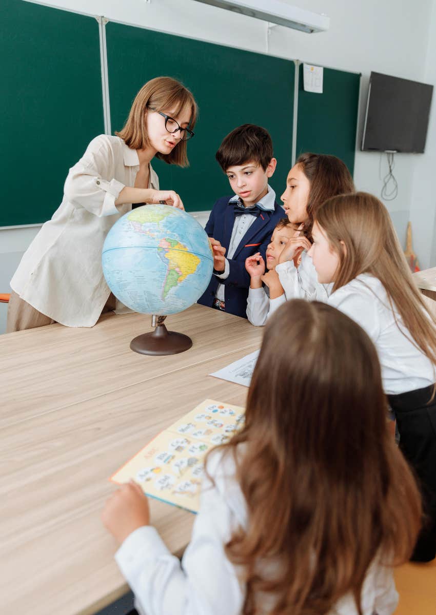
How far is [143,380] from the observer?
1300mm

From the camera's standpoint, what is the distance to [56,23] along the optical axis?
274 centimetres

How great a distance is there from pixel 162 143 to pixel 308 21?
2244mm

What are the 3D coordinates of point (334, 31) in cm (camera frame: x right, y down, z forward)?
(106, -252, 433)

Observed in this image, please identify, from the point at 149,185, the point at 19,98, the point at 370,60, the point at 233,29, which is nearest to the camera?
the point at 149,185

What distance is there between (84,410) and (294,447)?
65cm

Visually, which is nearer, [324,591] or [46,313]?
[324,591]

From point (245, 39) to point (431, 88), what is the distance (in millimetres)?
2731

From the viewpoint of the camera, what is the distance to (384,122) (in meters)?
4.90

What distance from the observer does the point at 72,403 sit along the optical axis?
3.83 ft

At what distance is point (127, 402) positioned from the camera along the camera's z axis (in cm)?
117

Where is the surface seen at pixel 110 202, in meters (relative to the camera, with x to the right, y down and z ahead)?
(-0.36, -0.35, 1.58)

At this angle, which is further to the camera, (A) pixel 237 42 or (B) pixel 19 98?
(A) pixel 237 42

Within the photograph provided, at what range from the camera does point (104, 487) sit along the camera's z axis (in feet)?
2.84

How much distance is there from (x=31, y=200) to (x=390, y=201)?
411 cm

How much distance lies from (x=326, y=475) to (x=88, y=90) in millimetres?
2956

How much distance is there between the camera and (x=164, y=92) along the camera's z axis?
1.70 meters

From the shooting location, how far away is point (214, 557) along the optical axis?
60 centimetres

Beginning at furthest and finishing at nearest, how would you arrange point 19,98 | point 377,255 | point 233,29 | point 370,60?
point 370,60
point 233,29
point 19,98
point 377,255

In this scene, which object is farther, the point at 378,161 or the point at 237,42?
the point at 378,161

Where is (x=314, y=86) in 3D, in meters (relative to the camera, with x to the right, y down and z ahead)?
(0.86, -1.98, 4.25)

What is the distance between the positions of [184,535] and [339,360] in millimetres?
387

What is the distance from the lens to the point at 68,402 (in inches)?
46.3
